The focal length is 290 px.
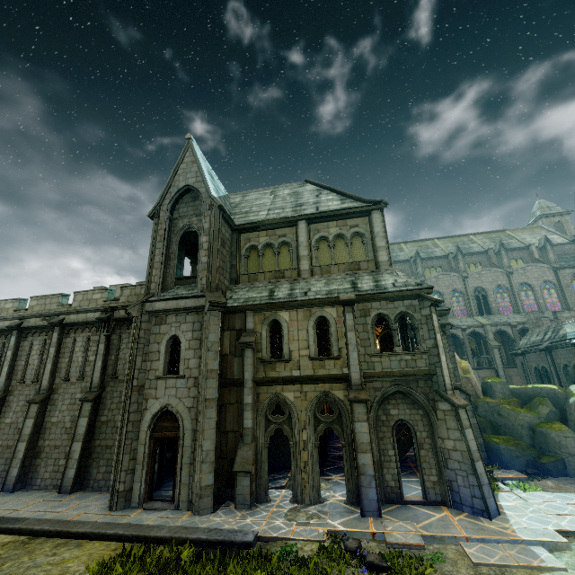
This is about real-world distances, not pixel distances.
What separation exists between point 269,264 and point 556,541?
1142 inches

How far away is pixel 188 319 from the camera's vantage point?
46.4 feet

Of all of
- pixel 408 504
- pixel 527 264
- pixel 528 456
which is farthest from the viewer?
pixel 527 264

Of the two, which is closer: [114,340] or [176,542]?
[176,542]

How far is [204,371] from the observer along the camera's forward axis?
12812 mm

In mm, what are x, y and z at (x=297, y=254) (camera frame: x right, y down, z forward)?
(592, -1878, 16469)

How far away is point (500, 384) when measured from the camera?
18312mm

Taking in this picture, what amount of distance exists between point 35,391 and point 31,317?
15.4 ft

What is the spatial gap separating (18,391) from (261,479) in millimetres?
16138

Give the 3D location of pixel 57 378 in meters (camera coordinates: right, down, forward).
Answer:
(-13.64, 5.42, 17.08)

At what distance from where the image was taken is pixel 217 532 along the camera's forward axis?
9.41 meters

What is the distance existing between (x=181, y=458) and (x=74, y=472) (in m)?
6.71

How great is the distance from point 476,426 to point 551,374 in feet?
42.4

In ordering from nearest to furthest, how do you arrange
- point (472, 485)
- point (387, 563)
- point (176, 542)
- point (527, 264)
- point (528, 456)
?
point (387, 563)
point (176, 542)
point (472, 485)
point (528, 456)
point (527, 264)

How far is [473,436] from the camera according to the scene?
35.8 ft

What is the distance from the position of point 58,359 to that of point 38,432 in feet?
13.0

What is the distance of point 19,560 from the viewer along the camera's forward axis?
340 inches

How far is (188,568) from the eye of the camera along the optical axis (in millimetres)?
7551

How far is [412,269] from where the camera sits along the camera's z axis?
48219 mm

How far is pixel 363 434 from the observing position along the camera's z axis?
37.0 feet

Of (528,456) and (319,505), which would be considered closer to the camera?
(319,505)

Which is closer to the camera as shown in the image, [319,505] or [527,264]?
[319,505]

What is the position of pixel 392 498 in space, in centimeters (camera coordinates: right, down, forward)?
(411, 827, 1129)
